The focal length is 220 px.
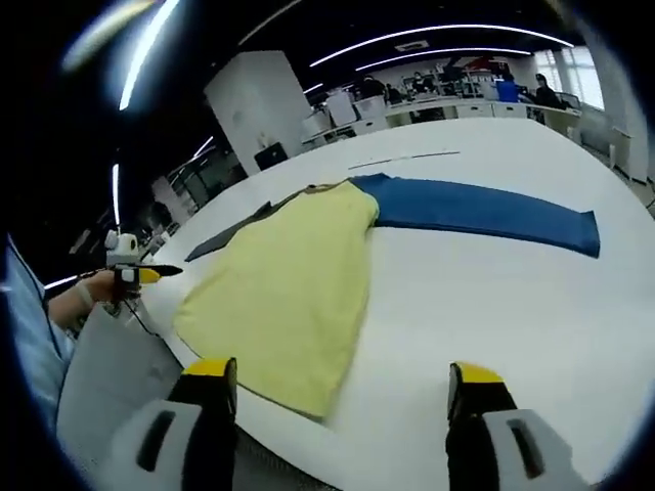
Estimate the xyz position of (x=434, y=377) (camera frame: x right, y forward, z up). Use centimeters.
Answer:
(6.3, 11.8, -7.7)

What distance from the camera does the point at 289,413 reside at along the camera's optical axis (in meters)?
0.132

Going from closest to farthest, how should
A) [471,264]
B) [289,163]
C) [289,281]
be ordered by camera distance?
[471,264], [289,281], [289,163]

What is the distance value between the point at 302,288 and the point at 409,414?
0.167 m

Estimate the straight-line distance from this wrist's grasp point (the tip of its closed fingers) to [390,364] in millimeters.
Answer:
33

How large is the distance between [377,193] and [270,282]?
0.215m

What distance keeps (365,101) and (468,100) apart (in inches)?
46.92

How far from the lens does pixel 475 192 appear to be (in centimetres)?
24.9

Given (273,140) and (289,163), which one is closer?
(289,163)

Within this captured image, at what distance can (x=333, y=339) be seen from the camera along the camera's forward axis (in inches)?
6.69

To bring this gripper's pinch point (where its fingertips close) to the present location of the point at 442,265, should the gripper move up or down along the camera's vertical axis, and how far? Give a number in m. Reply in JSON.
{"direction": "up", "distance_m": 0.052}

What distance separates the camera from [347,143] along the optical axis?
91.5 cm

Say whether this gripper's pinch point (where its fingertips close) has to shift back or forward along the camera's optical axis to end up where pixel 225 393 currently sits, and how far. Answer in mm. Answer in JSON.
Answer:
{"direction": "back", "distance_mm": 60}

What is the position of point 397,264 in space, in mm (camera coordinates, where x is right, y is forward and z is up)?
(59, 212, -3)

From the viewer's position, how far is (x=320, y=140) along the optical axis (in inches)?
102.09

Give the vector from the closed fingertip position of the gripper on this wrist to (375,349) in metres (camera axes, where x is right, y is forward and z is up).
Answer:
(0.016, 0.025, -0.011)

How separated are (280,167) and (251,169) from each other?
2.162 metres

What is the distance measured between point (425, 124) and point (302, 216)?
0.823m

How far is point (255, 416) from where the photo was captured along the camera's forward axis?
13.6cm

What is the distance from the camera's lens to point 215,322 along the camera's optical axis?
25.1cm

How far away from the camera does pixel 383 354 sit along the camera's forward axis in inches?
5.79

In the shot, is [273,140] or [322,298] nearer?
[322,298]

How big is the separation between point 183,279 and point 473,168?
26.58 inches

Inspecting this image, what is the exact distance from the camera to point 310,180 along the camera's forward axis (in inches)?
23.28

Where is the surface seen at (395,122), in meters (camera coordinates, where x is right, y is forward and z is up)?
(0.680, 2.143, 1.683)

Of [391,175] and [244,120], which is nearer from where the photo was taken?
[391,175]

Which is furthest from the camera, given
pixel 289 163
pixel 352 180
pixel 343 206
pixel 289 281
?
pixel 289 163
